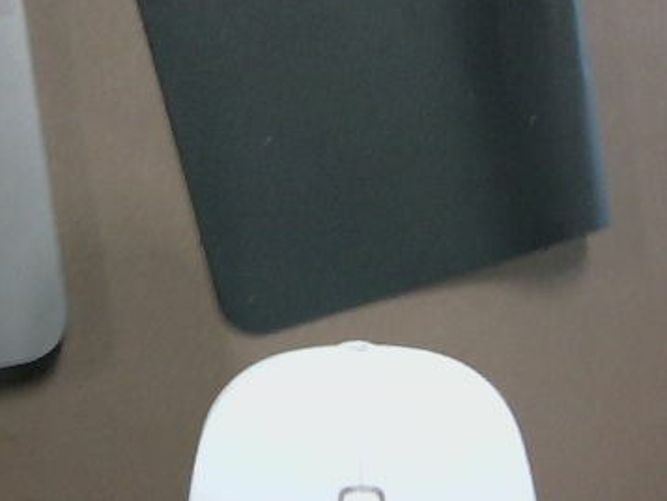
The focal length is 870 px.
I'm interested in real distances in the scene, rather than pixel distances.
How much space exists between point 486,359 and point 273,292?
6.7cm

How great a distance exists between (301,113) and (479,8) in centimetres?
6.7

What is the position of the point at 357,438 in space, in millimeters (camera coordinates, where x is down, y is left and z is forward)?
(29, -4, 135)

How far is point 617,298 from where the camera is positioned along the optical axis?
0.28 meters

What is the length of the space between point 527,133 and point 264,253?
0.09 m

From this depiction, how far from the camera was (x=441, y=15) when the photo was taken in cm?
27.4

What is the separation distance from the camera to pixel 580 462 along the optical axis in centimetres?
26.5

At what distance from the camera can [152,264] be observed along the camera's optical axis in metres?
0.24

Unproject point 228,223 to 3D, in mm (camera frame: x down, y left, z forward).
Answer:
(-8, 30, 251)

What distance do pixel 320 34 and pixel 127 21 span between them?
5.8 centimetres

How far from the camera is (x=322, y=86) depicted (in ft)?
0.86

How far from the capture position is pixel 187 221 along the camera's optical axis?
0.817ft

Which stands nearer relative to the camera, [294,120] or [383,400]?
[383,400]

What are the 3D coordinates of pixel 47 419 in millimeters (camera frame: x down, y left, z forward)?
(45, 77, 232)

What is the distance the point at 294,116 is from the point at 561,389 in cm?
11.5

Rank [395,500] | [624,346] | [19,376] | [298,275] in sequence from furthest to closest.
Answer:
1. [624,346]
2. [298,275]
3. [19,376]
4. [395,500]

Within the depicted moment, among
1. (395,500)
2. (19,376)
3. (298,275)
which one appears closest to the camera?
(395,500)

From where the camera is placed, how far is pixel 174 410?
24.0 cm

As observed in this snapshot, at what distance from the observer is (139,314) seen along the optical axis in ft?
0.79

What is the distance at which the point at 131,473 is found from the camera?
0.772 ft

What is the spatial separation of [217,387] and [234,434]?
11.0 cm

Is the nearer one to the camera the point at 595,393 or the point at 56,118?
the point at 56,118

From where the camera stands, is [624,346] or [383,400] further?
[624,346]
